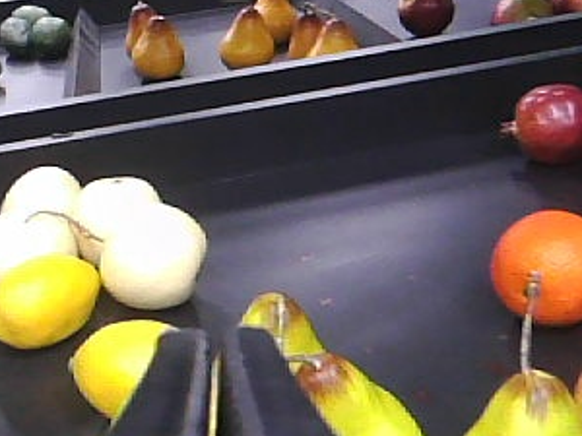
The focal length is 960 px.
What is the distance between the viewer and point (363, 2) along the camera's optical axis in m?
1.629

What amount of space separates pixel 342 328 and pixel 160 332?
5.93 inches

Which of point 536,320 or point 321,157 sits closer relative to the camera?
point 536,320

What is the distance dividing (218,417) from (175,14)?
1.663 m

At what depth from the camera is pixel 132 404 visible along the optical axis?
0.310 ft

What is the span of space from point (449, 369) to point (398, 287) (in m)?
0.114

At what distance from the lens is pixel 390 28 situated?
57.56 inches

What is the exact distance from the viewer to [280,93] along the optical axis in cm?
107.4

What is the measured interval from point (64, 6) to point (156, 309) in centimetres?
105.6

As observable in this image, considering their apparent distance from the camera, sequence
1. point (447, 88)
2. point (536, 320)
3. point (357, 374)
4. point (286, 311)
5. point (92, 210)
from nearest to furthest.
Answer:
1. point (357, 374)
2. point (286, 311)
3. point (536, 320)
4. point (92, 210)
5. point (447, 88)

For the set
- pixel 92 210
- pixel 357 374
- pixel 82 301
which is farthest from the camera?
pixel 92 210

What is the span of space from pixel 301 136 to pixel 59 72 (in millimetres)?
587

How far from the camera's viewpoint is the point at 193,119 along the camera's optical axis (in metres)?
0.946

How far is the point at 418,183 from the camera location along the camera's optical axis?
92.2 cm

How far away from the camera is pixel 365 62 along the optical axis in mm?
1087

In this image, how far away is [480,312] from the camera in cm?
69.7

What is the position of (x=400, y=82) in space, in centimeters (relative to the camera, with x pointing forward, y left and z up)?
(98.8, -11.1, 13.9)

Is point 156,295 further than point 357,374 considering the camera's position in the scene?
Yes

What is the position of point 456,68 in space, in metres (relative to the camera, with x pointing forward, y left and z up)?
(1.006, -0.170, 0.155)

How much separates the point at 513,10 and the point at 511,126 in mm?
358

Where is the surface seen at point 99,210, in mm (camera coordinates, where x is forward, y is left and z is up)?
(776, 156, 6)

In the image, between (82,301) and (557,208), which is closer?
(82,301)

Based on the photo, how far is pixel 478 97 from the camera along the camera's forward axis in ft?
3.321
